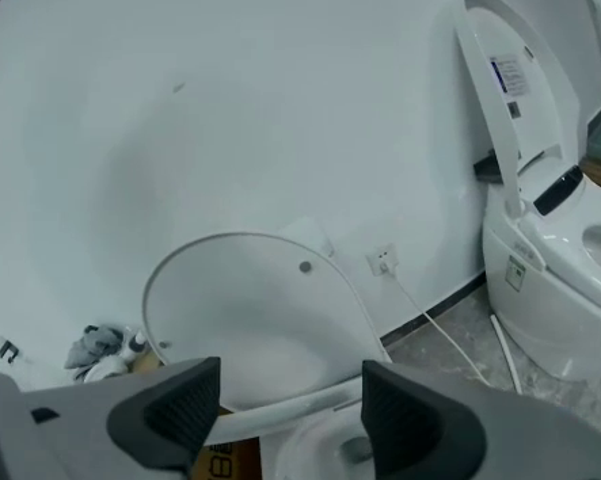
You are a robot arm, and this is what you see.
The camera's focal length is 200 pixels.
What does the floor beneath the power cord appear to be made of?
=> Grey stone or tile
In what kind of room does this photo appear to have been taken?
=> A bathroom or toilet showroom
Looking at this photo, what's the depth of the surface at (243, 261), in inches?
=> 9.5 inches.
Looking at this photo, is the surface at (250, 138) farther from the camera than the surface at (384, 372)? True or false?
=> True.
Of the lid at (246, 313) and the surface at (111, 138), which has the smaller depth?
=> The lid at (246, 313).
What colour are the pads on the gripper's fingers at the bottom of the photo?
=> The pads on the gripper's fingers are black.
what is distance of the surface at (215, 364) to the camera
Give it in inches.
=> 3.1 inches.
